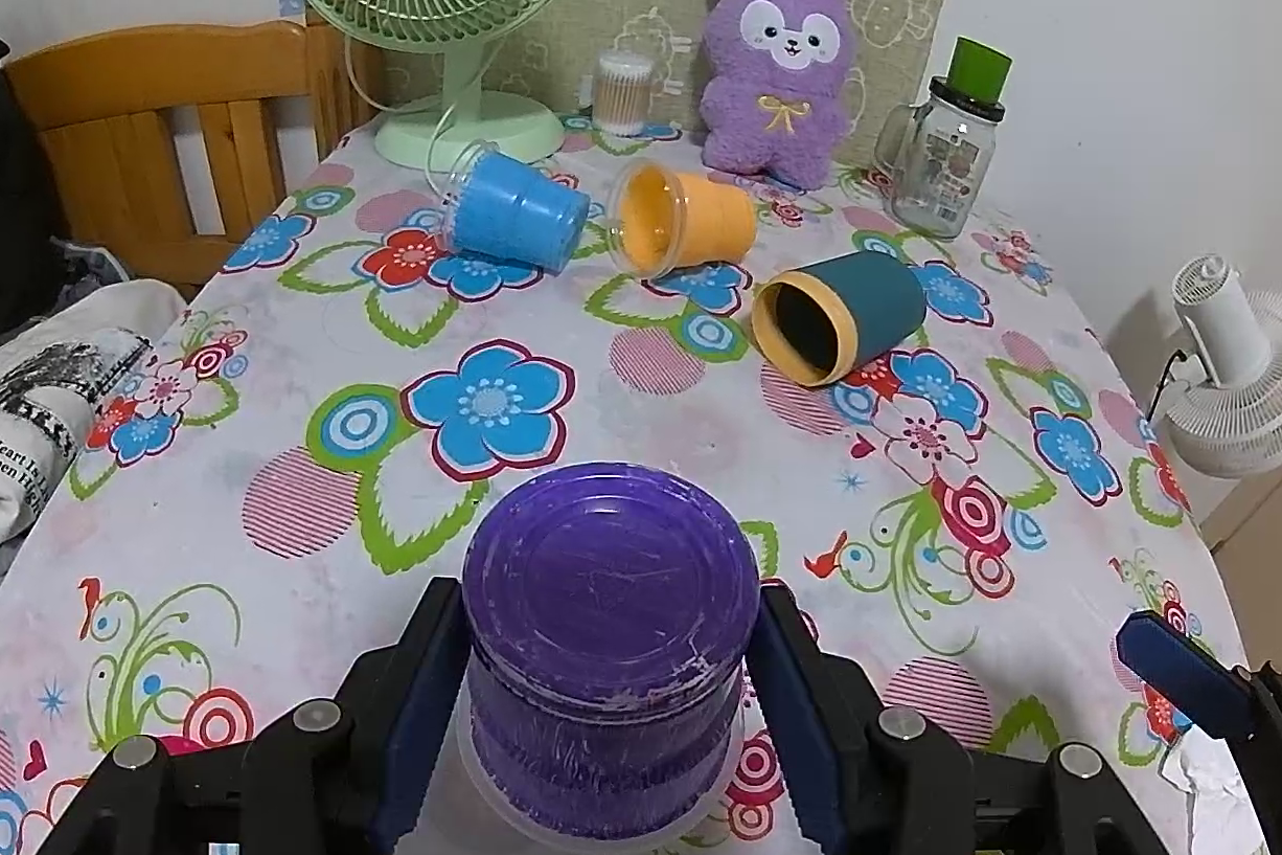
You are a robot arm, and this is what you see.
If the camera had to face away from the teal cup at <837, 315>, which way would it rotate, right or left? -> left
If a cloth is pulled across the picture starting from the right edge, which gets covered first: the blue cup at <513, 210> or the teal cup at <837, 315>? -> the teal cup
